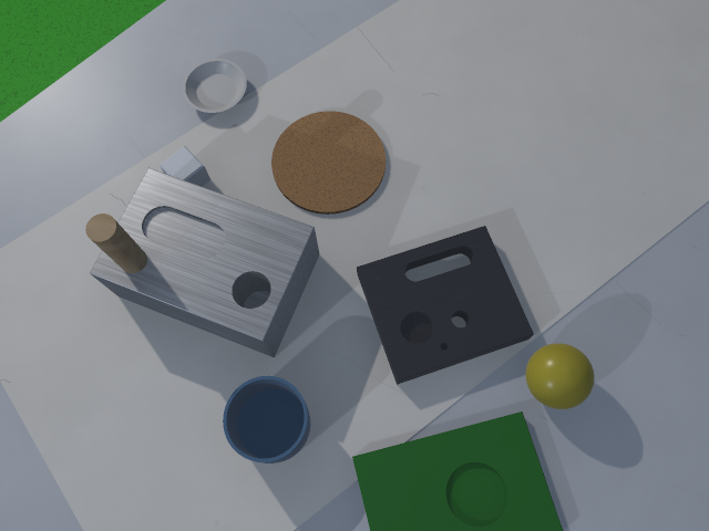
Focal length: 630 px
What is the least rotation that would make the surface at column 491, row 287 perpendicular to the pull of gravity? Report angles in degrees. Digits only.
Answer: 0
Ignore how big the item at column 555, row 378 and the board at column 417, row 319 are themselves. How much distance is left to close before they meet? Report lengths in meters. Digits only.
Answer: 0.011
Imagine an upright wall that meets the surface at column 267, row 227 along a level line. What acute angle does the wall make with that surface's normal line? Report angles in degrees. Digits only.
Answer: 0
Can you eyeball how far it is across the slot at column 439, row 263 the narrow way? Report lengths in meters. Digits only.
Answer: 0.015
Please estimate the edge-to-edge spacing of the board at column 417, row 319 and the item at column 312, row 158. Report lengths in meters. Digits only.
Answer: 0.050
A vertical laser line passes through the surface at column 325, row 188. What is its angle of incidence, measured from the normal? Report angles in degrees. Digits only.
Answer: 0
